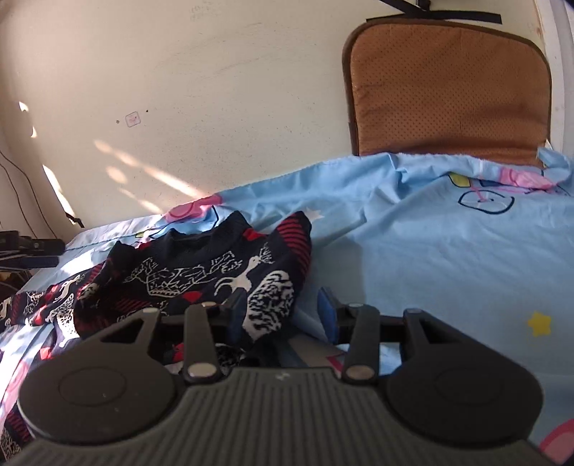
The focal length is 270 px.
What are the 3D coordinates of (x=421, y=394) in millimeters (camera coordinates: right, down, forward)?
(28, 33, 47)

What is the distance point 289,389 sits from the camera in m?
0.052

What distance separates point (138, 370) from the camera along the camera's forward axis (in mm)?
52

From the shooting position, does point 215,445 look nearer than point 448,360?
Yes

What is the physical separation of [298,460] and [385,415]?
2.0 centimetres

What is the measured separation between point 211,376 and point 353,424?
0.113 ft

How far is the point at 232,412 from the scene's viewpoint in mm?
45

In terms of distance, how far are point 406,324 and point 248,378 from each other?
2.15 inches

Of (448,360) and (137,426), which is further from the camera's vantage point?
(448,360)

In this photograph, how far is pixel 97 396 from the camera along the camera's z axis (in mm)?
40

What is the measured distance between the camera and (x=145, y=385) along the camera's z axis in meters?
0.048

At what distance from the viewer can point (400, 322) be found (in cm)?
8.4

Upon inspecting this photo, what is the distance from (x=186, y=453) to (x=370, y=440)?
0.109 feet

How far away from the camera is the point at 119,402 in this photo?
40 mm

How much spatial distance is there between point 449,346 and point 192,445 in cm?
6.8

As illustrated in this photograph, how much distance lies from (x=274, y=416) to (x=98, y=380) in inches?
1.69

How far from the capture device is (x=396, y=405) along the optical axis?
1.77 inches

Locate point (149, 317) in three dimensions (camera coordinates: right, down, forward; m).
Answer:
(-0.049, 0.026, 0.080)

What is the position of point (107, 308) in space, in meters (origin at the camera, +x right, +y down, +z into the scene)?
(-0.199, 0.071, 0.230)

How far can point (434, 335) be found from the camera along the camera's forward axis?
7.4cm
